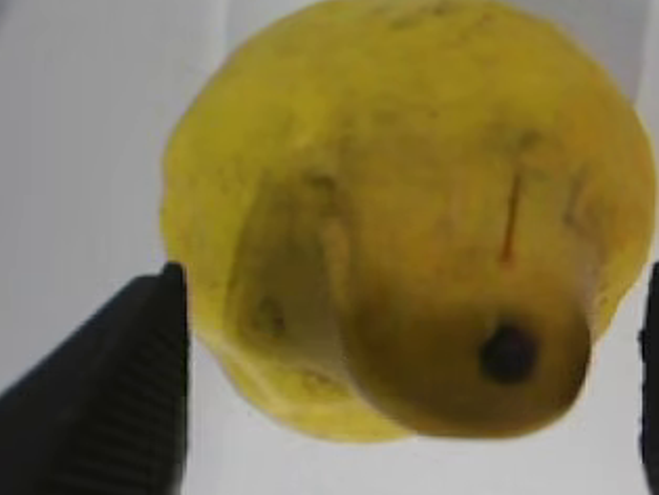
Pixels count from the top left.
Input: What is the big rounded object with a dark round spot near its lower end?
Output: It looks like a yellow fruit or a fruit-shaped toy, with brownish patches and marks.
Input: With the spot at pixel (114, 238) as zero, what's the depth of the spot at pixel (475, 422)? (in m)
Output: -0.095 m
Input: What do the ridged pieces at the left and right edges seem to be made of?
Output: Dark plastic or rubber
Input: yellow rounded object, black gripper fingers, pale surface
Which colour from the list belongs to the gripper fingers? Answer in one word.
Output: Black
